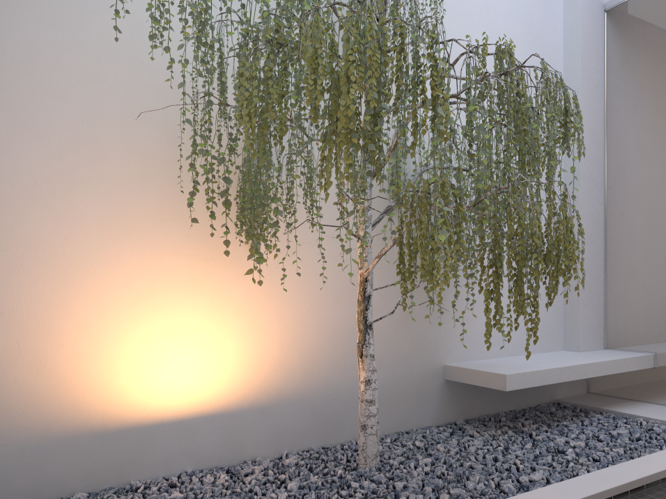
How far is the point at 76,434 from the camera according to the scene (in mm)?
3169

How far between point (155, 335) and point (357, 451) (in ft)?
4.18

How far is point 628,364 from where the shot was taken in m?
3.79

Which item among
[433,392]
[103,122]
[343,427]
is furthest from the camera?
[433,392]

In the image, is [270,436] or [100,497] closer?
[100,497]

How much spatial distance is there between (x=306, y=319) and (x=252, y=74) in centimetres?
153

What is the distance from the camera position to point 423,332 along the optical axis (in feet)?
12.9

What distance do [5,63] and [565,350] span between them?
12.6 feet

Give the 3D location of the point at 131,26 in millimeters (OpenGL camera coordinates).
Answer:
(-975, 1099, -3401)

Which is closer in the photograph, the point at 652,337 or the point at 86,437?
the point at 86,437

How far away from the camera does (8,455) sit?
307 cm

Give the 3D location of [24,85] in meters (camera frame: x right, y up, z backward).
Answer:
(-1.36, 0.73, -3.21)

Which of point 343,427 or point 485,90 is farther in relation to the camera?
point 343,427

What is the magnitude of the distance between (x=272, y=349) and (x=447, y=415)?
4.34 feet

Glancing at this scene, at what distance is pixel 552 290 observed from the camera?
8.92ft

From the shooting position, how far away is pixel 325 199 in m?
2.39

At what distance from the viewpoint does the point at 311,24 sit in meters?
2.30

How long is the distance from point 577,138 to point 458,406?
202cm

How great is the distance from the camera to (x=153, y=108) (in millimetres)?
3409

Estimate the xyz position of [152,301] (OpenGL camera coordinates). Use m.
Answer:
(-0.88, -0.27, -3.34)

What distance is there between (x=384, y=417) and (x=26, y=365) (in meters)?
1.89

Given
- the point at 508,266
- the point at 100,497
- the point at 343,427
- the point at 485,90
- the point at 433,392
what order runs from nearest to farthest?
the point at 508,266
the point at 485,90
the point at 100,497
the point at 343,427
the point at 433,392

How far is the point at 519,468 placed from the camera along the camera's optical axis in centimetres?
281
